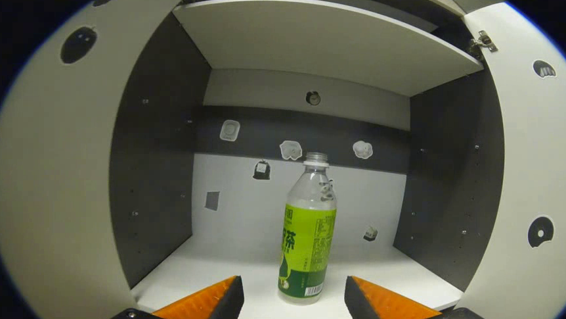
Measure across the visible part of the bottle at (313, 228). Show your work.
Actual span ≈ 5.5 cm
Opposite edges: (284, 225), (333, 231)
Span in pixels = √((333 − 284)² + (231 − 225)²) = 49 px
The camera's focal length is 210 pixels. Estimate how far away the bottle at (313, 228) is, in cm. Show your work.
Depth = focal length × actual span ÷ span in pixels = 210 × 5.5 ÷ 49 = 23.6 cm
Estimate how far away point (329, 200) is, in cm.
22.3
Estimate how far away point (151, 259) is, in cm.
24.0
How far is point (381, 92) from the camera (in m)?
0.41
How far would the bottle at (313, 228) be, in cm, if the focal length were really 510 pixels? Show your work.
Depth = focal length × actual span ÷ span in pixels = 510 × 5.5 ÷ 49 = 57.2 cm
